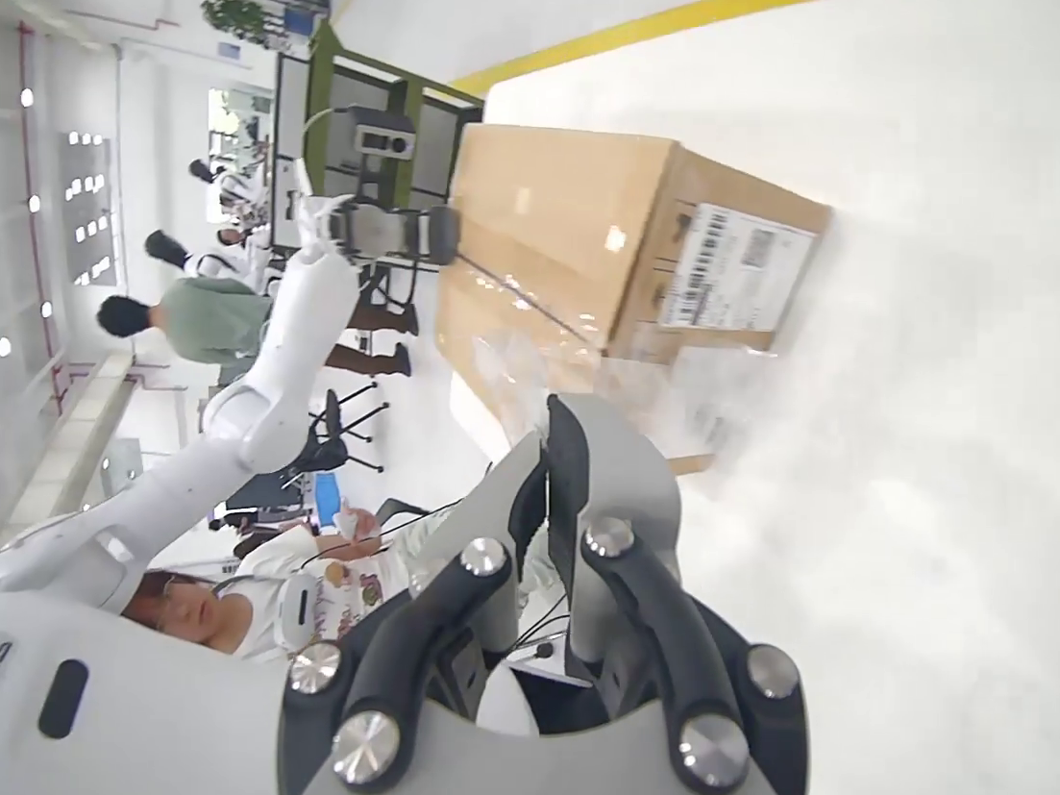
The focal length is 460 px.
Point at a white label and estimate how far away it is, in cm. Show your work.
Position in the image: (731, 266)
Opposite edges: (721, 331), (758, 216)
Apparent span = sqrt((758 - 721)^2 + (331 - 216)^2) = 121 px
Physical span: about 7.8 cm
Depth = focal length * physical span / apparent span = 460 * 7.8 / 121 = 29.7 cm
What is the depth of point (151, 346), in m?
5.222
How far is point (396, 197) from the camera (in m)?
1.753
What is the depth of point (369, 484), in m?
3.806
